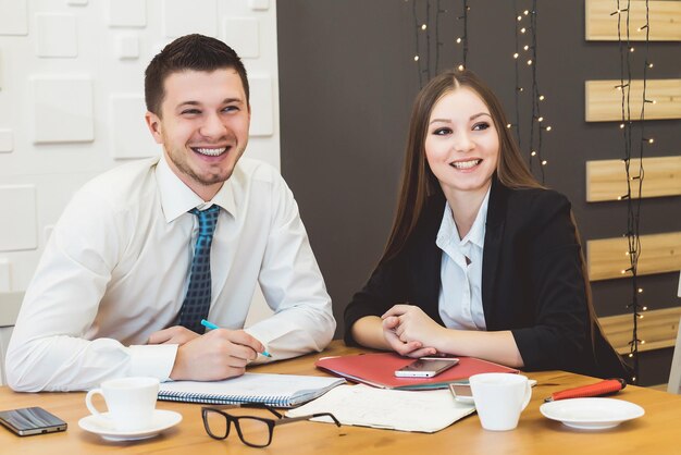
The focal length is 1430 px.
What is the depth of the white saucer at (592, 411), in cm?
206.2
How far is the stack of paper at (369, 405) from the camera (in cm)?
215.0
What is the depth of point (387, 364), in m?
2.383
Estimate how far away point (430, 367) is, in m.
2.360
